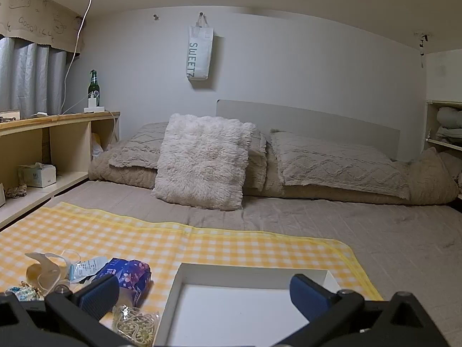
Q: Is the fluffy cushion located at column 203, row 156's width bigger than 0.7 meters?
A: no
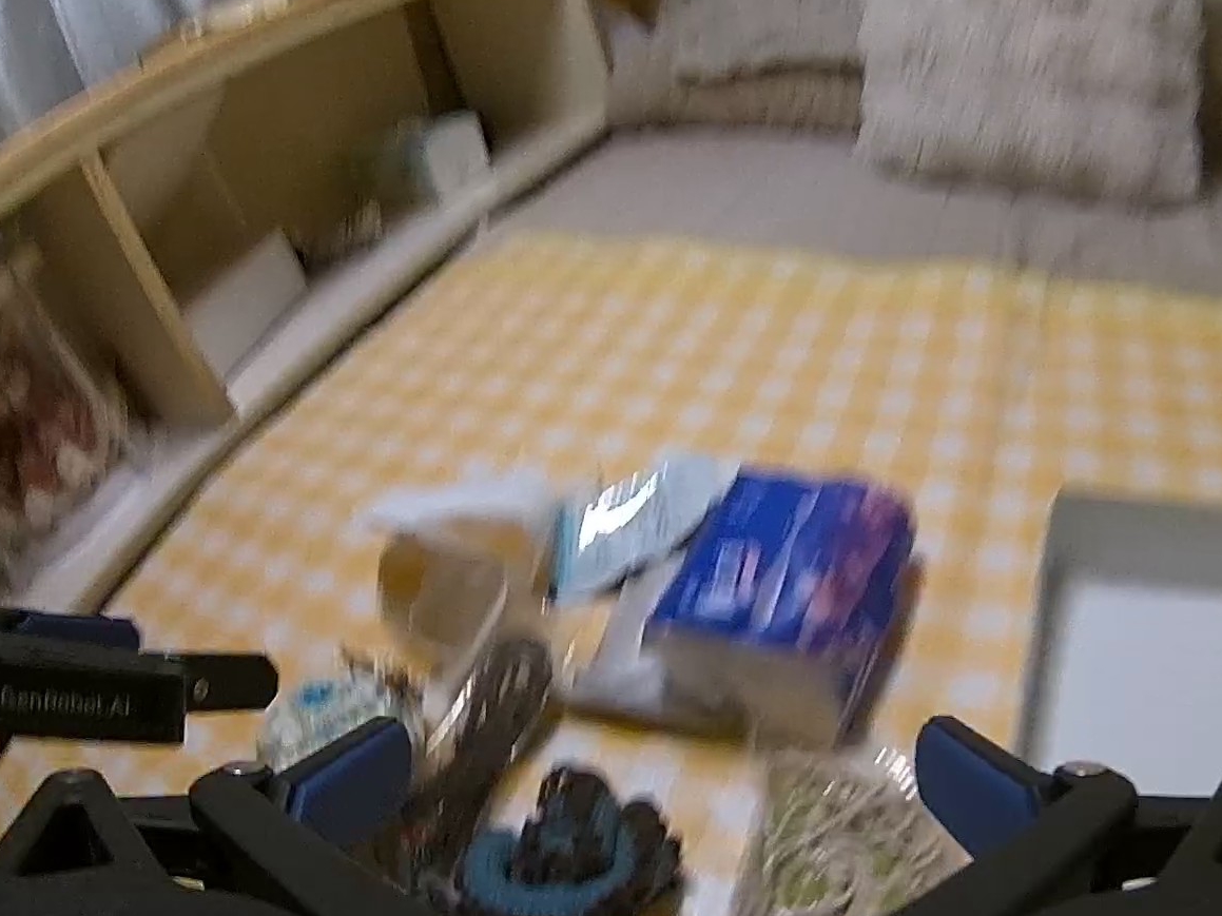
Q: Is the blue tissue pack located at column 772, row 622's width bigger than 0.047 meters?
A: yes
